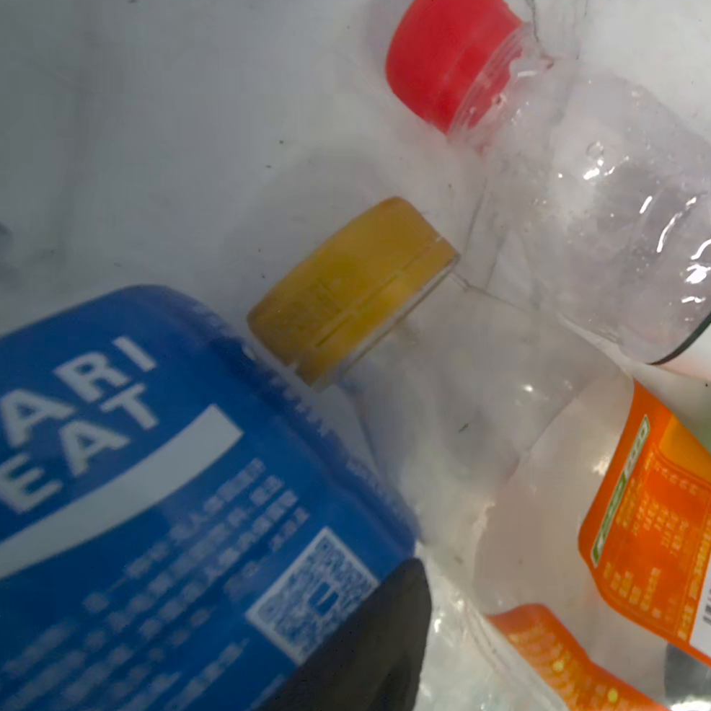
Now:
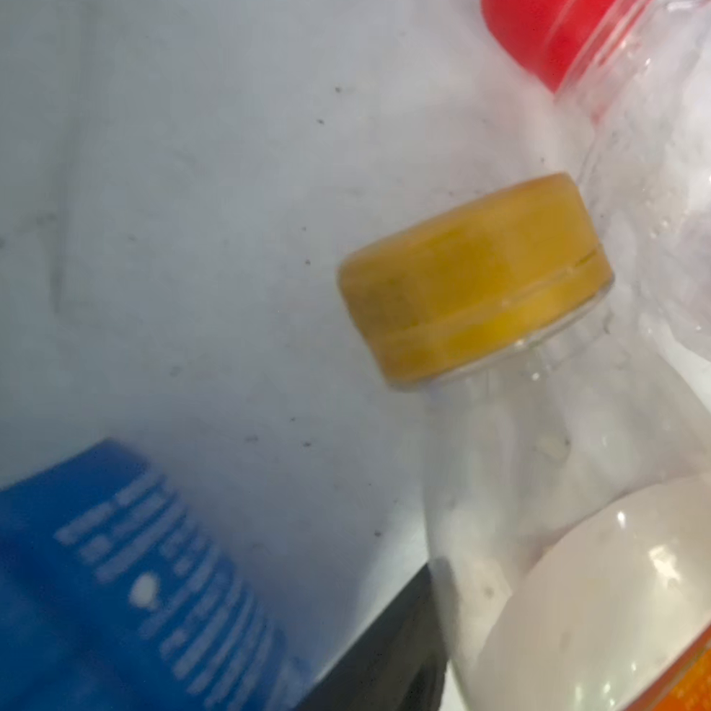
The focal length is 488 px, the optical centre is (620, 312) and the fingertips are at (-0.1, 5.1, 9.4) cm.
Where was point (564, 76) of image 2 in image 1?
[450, 124]
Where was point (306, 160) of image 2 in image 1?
[257, 196]
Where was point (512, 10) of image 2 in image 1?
[407, 80]
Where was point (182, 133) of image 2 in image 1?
[155, 182]
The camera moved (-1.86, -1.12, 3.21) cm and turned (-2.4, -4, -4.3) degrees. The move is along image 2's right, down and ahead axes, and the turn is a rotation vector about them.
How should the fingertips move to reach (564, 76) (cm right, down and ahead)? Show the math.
Same point in image 1: (450, 124)
Lens distortion: small
Without the rotation = (450, 124) rotated by (2.4, 4, 4.3) degrees = (500, 93)
Shift in x = 500 - 564 = -64 px
Pixels from centre = 500 - 620 = -120 px
Depth = (focal length × move right - pixels from centre × move ahead) / shift = (488 × (-1.86) - (-120) × 3.21) / (-64) = (-907.68 - (-385.2)) / (-64) = -522.48 / (-64) = 8.2 cm
Right of the camera ≈ -0.9 cm
Down from the camera ≈ -3.7 cm
Offset = (right, down, depth) - fingertips = (-0.9, -3.7, 8.2) - (-0.1, 5.1, 9.4) = (-0.8, -8.8, -1.2) cm
Would the fingertips close on that exact spot? no
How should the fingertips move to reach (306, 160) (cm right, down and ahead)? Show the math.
Same point in image 1: (257, 196)
Lens distortion: small
Without the rotation = (257, 196) rotated by (2.4, 4, 4.3) degrees = (313, 155)
Shift in x = 313 - 306 = 7 px, too small to triangulate
Depth by eye ≈ 9.3 cm
Right of the camera ≈ -6.0 cm
Down from the camera ≈ -2.7 cm
Offset = (right, down, depth) - fingertips = (-6.0, -2.7, 9.3) - (-0.1, 5.1, 9.4) = (-5.9, -7.8, -0.1) cm
Would the fingertips close on that exact spot? no
